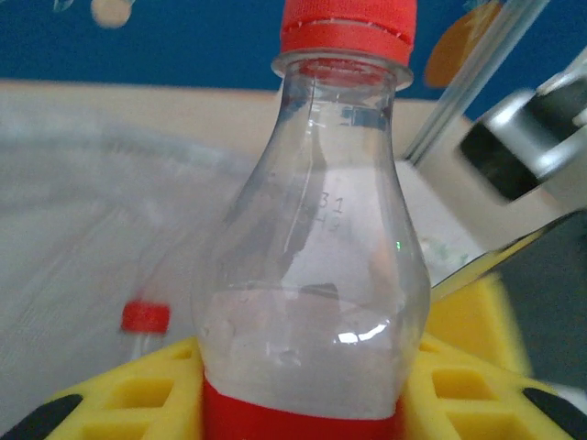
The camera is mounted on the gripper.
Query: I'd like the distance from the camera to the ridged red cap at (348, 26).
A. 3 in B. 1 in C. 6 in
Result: A.
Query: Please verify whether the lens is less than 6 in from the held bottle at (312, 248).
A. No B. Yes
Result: B.
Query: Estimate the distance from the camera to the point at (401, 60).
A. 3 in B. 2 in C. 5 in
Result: A.
